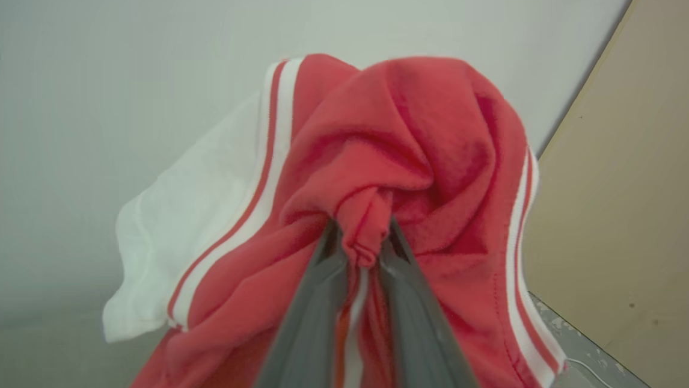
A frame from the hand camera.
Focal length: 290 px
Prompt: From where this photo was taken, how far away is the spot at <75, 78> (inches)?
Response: Its depth is about 13.2 inches.

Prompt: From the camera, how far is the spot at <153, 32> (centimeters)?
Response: 36.2 centimeters from the camera.

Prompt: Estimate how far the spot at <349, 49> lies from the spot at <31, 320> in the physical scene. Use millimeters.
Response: Around 663 millimeters.

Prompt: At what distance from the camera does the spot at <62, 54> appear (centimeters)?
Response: Roughly 32.0 centimeters from the viewpoint.

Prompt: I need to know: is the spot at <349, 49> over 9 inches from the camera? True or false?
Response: True.

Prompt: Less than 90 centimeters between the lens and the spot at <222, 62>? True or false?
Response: True.

